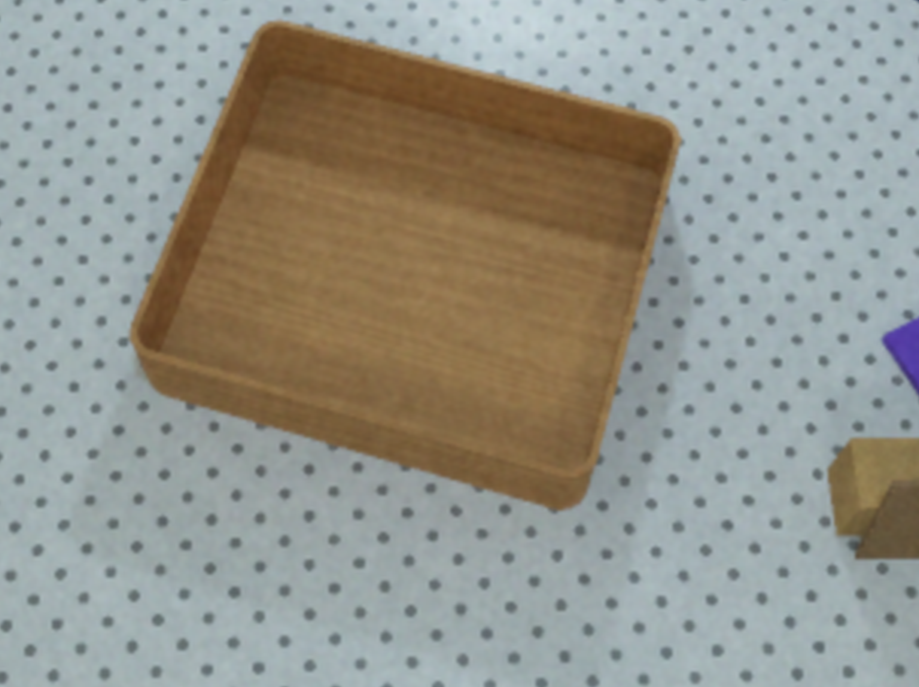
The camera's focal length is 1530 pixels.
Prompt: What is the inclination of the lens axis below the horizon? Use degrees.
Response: 68

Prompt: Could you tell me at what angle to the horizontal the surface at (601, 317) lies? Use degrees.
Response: 0

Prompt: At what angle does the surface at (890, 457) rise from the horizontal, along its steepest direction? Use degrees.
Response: 0

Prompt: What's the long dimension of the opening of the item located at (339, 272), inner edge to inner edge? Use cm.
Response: 29.5

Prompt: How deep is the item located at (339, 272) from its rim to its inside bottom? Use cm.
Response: 6.5

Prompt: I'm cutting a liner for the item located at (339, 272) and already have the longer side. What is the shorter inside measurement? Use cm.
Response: 25.5

